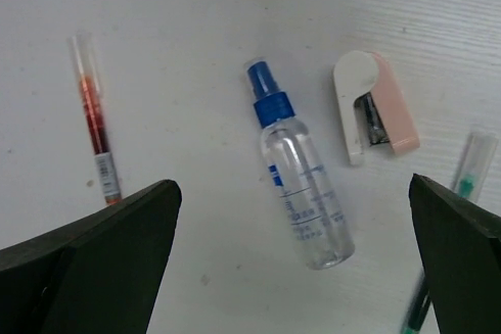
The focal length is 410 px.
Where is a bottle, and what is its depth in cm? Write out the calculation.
Location: (313, 212)
Edges: (257, 60), (333, 266)
Apparent size = √((333 - 257)² + (266 - 60)²) = 220 px
Actual size ≈ 13.1 cm
Depth = focal length × actual size / apparent size = 410 × 13.1 / 220 = 24.4 cm
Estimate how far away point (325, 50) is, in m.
0.257
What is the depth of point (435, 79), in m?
0.248
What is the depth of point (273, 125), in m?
0.240
